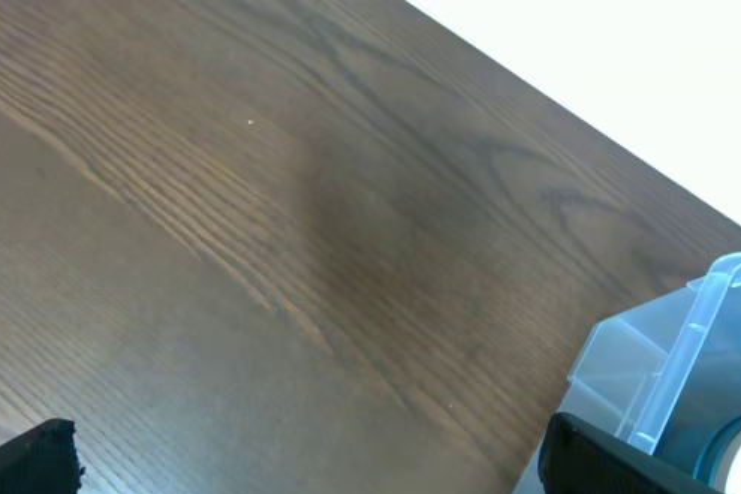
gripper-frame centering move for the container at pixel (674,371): right: 0.226 m; down: 0.110 m
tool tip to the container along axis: 0.163 m
